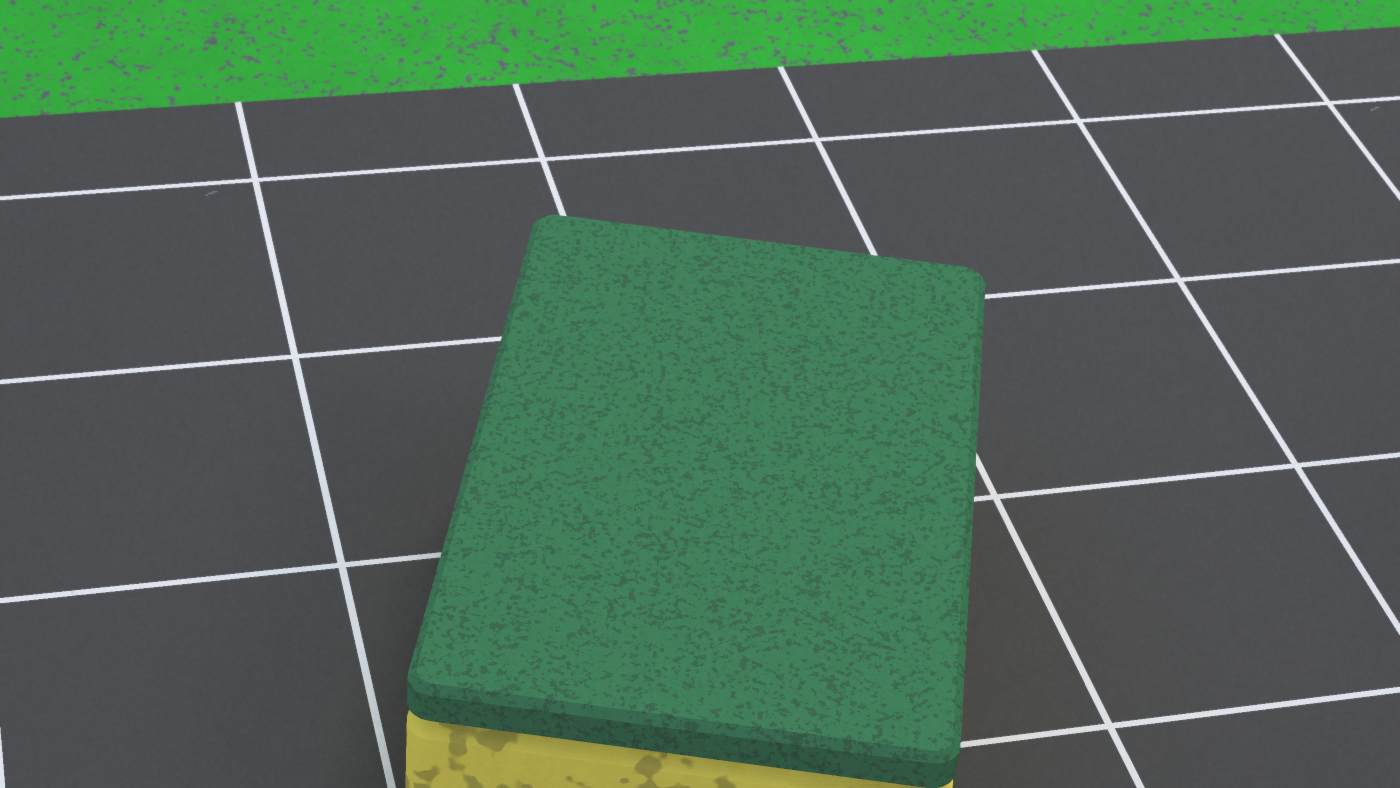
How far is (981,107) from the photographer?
50.8 centimetres

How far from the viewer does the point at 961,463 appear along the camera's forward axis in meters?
0.37

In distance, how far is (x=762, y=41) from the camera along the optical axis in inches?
72.52

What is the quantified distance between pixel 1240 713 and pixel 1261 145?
14.7 centimetres

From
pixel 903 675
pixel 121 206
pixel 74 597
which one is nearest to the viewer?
pixel 903 675

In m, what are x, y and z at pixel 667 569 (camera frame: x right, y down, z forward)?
(-0.004, 0.021, 0.345)

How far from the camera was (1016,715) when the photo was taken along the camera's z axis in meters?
0.39

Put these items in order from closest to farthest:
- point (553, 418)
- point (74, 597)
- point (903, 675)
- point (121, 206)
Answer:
point (903, 675), point (553, 418), point (74, 597), point (121, 206)

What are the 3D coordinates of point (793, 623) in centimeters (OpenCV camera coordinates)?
(1.1, 2.7, 34.0)

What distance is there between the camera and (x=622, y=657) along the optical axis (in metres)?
0.33

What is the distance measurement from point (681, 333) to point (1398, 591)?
11.4 centimetres

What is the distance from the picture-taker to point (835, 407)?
37.3 cm

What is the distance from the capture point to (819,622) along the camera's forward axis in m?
0.34

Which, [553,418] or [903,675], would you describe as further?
[553,418]

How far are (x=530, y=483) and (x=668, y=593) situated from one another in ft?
0.08

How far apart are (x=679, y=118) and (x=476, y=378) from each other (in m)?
0.08

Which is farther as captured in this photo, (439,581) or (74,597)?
(74,597)

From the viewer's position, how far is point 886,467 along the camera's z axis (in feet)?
1.19

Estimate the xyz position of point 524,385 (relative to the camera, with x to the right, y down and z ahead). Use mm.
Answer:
(-23, -1, 372)

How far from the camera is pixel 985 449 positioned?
0.43 metres

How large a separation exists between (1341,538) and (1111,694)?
53mm
